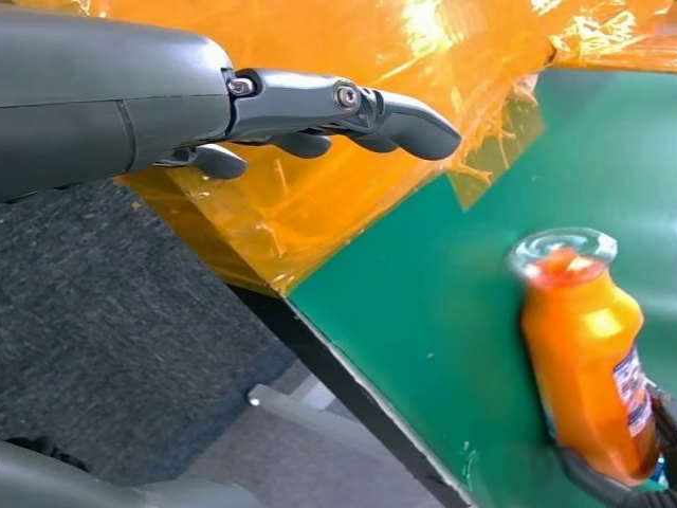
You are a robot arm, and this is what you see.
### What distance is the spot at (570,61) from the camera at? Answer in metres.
The spot at (570,61) sits about 0.289 m away.

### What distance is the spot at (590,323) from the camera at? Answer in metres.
The spot at (590,323) sits about 0.318 m away.

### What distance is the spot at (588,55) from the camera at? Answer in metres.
The spot at (588,55) sits about 0.289 m away.

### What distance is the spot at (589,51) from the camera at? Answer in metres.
The spot at (589,51) sits about 0.289 m away.

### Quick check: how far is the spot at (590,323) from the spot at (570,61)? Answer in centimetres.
~17.0 cm

